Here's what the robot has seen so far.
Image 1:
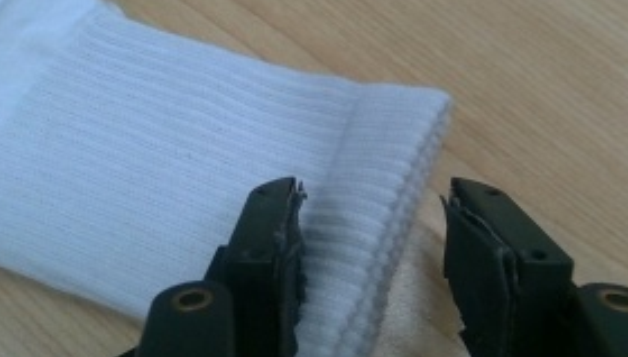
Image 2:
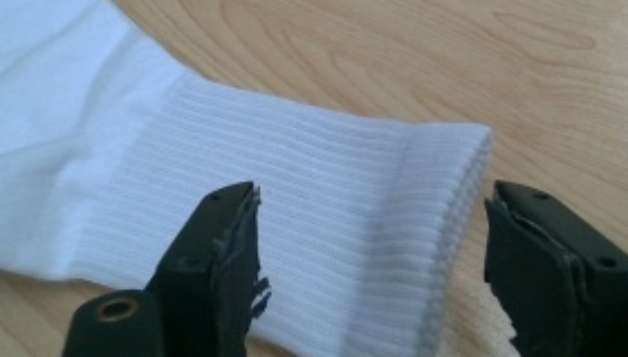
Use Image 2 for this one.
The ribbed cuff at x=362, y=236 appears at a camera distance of 5.0 inches.
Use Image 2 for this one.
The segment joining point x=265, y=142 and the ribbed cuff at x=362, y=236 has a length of 1.6 inches.
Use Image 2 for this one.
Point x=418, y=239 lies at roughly 4.7 inches from the camera.
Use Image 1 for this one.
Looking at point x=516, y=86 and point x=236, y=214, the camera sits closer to point x=236, y=214.
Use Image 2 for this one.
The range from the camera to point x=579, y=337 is 2.7 inches.
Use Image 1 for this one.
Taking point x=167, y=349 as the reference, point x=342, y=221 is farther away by 1.5 inches.
